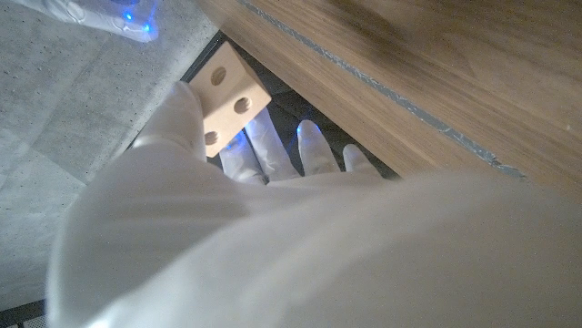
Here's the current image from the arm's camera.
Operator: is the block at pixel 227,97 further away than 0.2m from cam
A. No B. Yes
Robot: A.
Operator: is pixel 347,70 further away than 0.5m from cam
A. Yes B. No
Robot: B.
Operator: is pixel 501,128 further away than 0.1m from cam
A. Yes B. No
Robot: A.
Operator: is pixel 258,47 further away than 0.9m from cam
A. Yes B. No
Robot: B.
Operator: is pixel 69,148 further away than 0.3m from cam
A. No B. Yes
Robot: B.
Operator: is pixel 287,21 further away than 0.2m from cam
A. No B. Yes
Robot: B.
